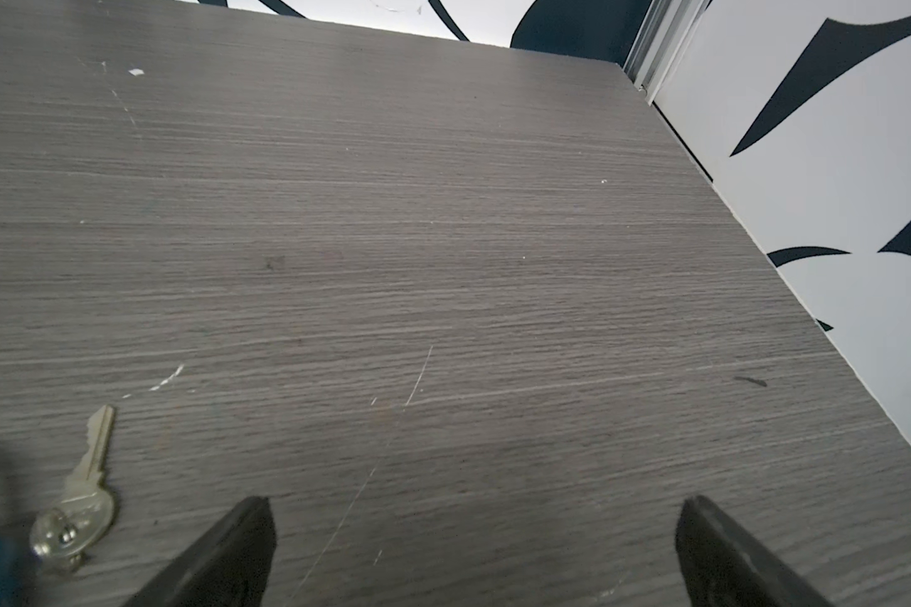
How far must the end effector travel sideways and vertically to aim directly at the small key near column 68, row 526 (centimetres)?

left 11.8 cm and down 2.9 cm

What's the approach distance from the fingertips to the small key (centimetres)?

about 1.8 cm

